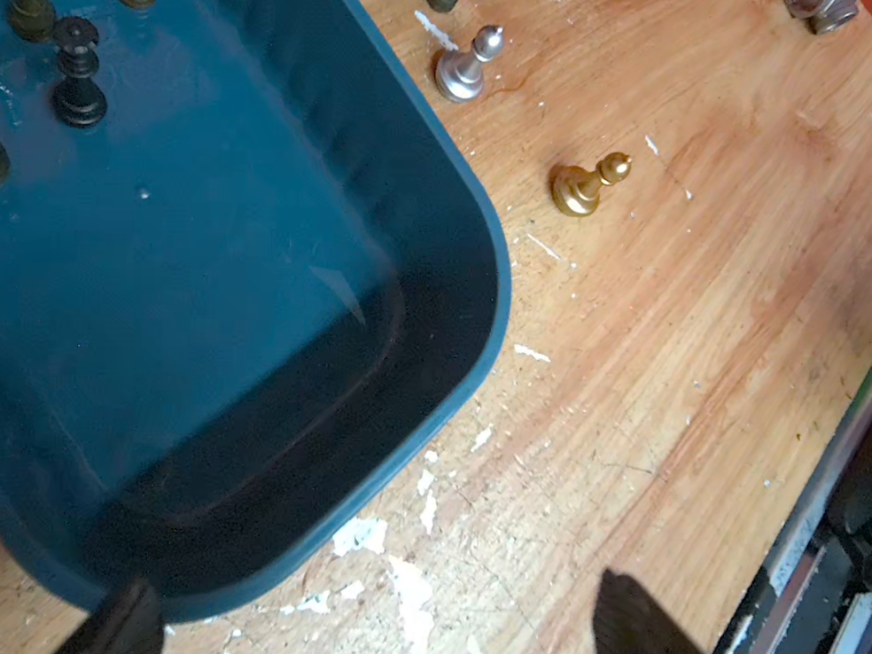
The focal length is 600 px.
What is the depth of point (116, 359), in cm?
20.8
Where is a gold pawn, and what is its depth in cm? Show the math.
Location: (576, 185)
Endpoints: (552, 195), (623, 178)
Apparent size = √((623 - 552)² + (195 - 178)²) = 73 px
Physical size ≈ 3.4 cm
Depth = focal length × physical size / apparent size = 600 × 3.4 / 73 = 27.9 cm
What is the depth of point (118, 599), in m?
0.085
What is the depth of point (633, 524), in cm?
27.0
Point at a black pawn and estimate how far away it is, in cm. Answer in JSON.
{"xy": [80, 104], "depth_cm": 21.6}
